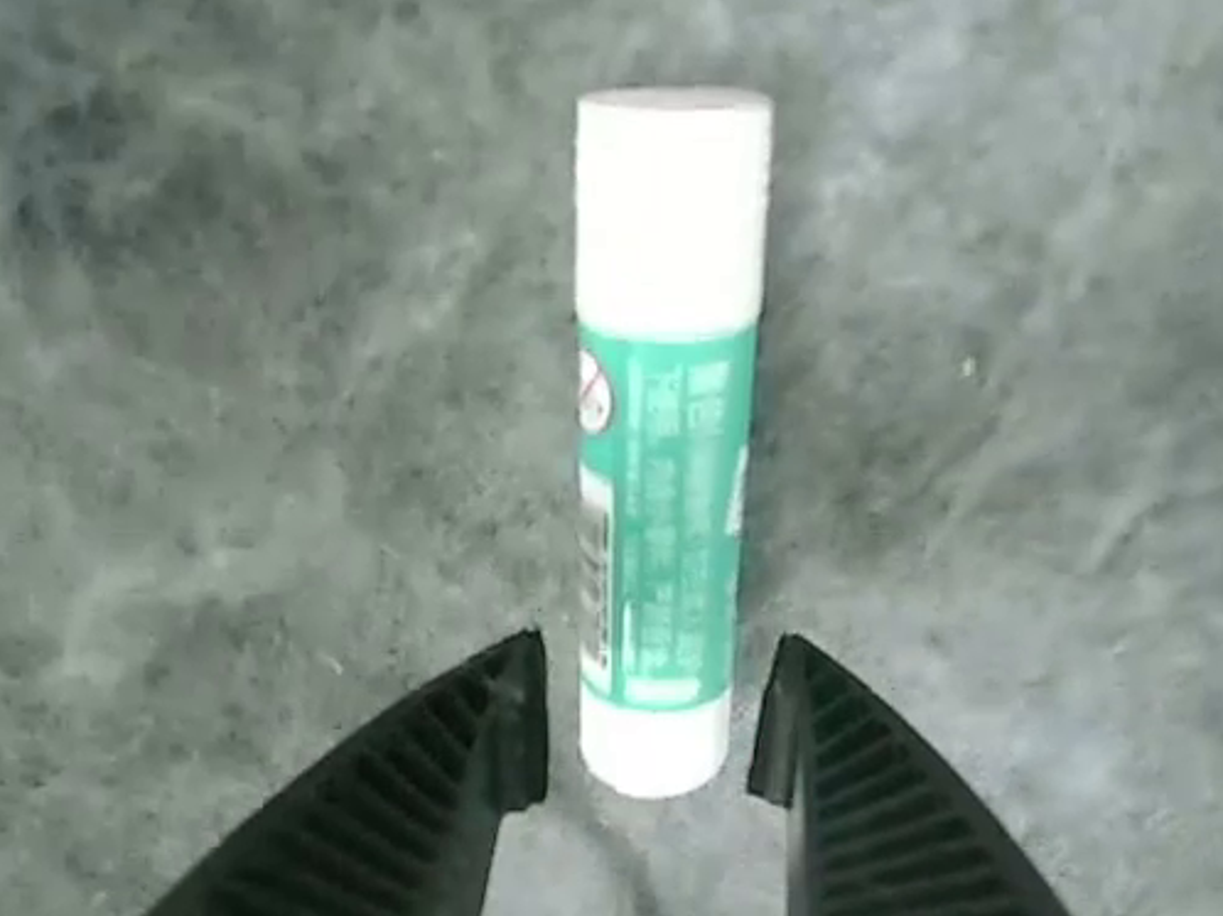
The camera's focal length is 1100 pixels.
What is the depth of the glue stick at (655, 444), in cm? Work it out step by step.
True size ~ 2.0 cm
Edge pixels: (580, 444), (750, 444)
Size in pixels = 750 - 580 = 170 px
Depth = focal length * true size / size in pixels = 1100 * 2.0 / 170 = 12.9 cm
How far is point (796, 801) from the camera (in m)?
0.107
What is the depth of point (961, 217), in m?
0.127
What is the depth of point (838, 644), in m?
0.152
